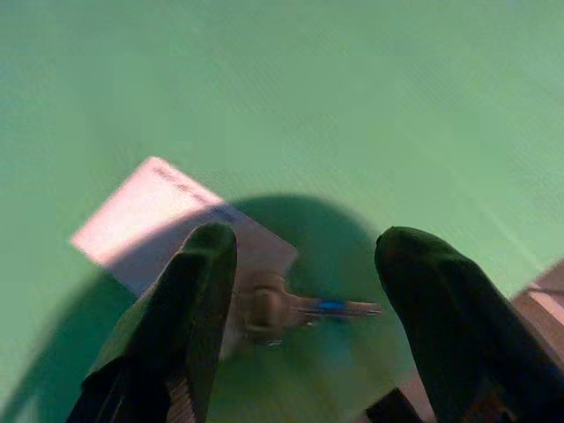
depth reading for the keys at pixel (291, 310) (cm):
12
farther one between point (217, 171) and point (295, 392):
point (217, 171)
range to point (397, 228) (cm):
11
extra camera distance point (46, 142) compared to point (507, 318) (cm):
9
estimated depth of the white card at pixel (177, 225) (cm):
13
